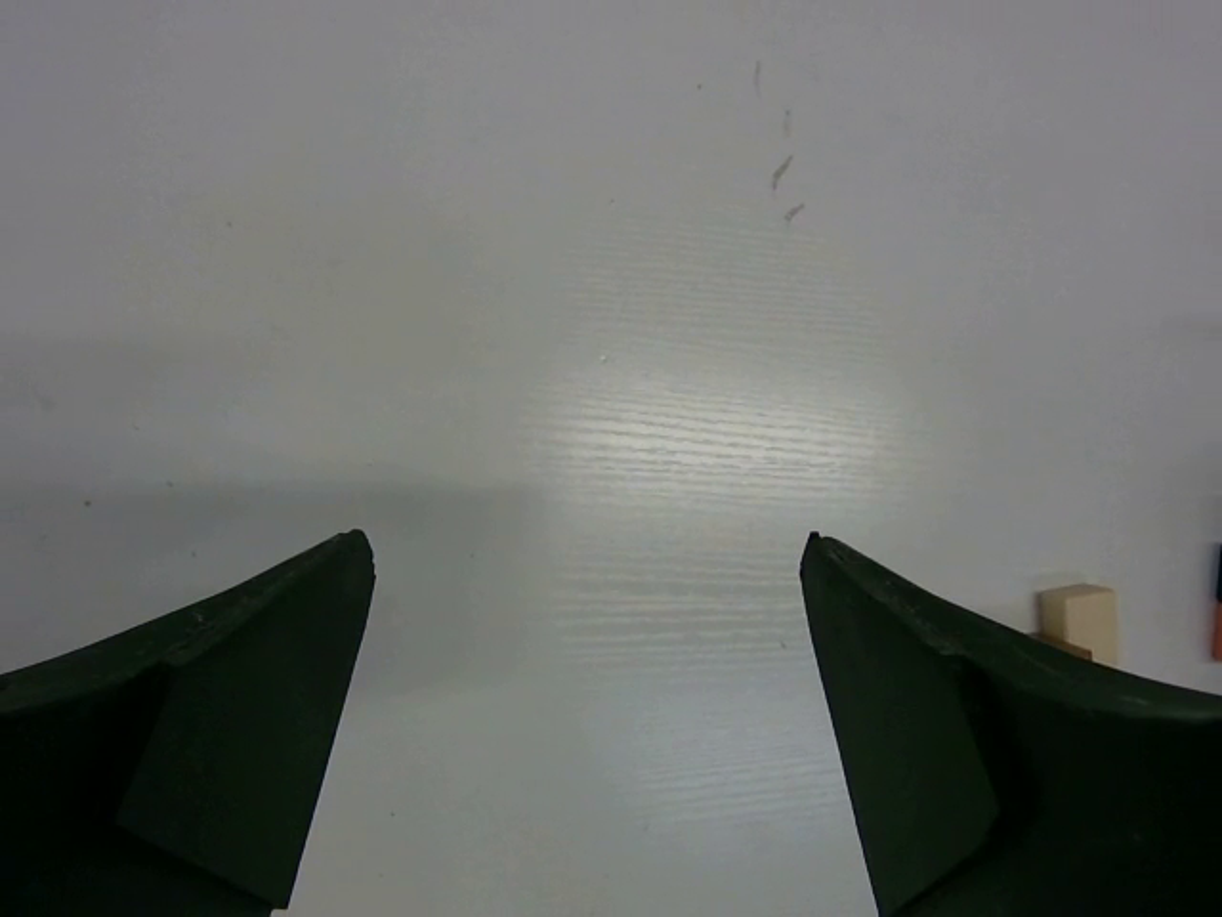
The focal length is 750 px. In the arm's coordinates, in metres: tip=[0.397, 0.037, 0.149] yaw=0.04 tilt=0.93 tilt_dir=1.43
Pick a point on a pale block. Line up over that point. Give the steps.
Pale block: at (1079, 616)
Where the gripper would land: (514, 523)
Error right in the image ≈ 0.253 m
Error up in the image ≈ -0.045 m
Image right, in the arm's axes = (cos(yaw), sin(yaw)) = (cos(0.04), sin(0.04)) = (0.999, 0.040)
Image up, in the arm's axes = (-sin(yaw), cos(yaw)) = (-0.040, 0.999)
Move = error right · image right + error up · image up = 0.253 · (0.999, 0.040) + (-0.045) · (-0.040, 0.999) = (0.255, -0.035) m
New position = tip + move = (0.397, 0.037) + (0.255, -0.035) = (0.652, 0.002) m
Length of the move = √(0.255² + (-0.035)²) = 0.257 m
Lined up before moving (within 0.02 m)? 0.257 ≥ 0.02, so no
